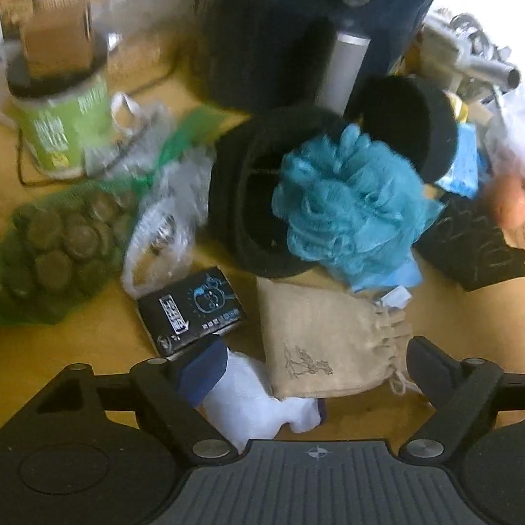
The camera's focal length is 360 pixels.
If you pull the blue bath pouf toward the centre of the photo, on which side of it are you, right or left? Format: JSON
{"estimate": "left"}

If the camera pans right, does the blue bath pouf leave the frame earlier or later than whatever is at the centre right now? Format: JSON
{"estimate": "later"}

